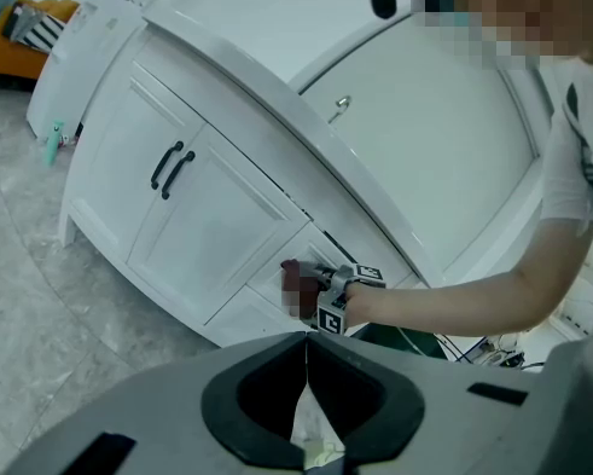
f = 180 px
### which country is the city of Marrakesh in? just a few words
Morocco

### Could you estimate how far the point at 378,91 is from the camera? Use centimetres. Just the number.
77.8

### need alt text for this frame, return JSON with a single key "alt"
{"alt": "Tilted wide-angle view from a gripper camera of a white cabinet, with a person's arm reaching toward its front and a gray floor at left."}

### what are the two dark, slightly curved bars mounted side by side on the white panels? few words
cabinet door handles

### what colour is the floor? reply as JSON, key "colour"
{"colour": "gray"}

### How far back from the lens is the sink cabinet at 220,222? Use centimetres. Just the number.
36.6

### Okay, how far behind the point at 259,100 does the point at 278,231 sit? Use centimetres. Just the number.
9.8

